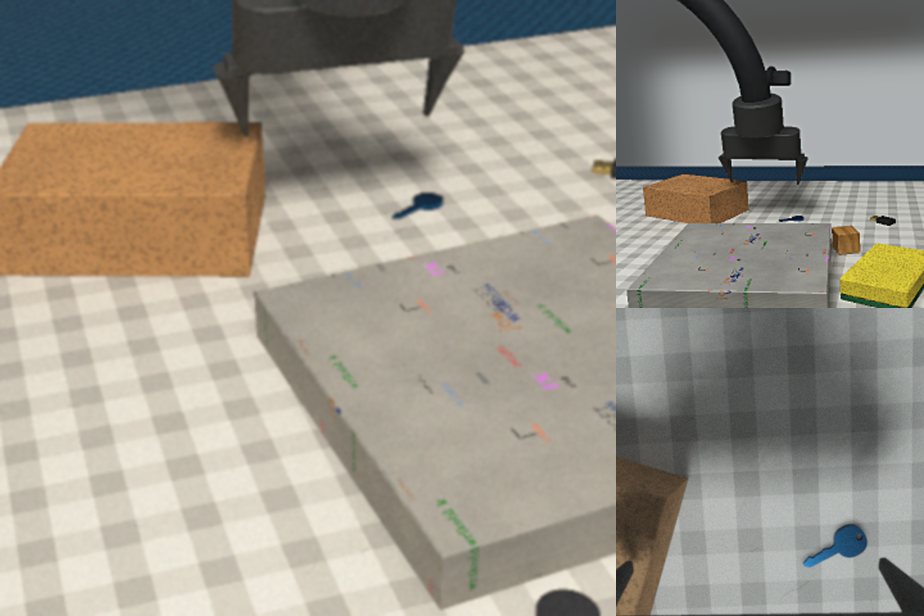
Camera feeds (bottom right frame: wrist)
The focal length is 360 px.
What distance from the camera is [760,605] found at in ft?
0.712

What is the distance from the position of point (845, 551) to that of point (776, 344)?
0.124m

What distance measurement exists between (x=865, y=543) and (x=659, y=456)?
12.9 centimetres

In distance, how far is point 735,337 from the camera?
19.6cm

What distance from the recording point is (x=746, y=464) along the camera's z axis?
0.205 m

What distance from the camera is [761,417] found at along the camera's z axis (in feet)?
0.663

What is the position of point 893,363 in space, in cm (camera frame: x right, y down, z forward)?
(6.7, -5.4, 20.0)

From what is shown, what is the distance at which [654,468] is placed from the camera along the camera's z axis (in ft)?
0.660

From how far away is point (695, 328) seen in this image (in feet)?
0.638

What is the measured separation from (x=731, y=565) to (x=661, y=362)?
12.4cm

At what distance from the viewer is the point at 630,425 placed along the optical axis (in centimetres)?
20.0

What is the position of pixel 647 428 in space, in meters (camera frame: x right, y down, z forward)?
(-0.069, -0.019, 0.201)

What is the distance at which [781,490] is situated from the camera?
8.18 inches

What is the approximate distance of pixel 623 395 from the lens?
0.198 meters

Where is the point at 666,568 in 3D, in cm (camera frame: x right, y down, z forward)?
(-6.2, 6.4, 21.2)
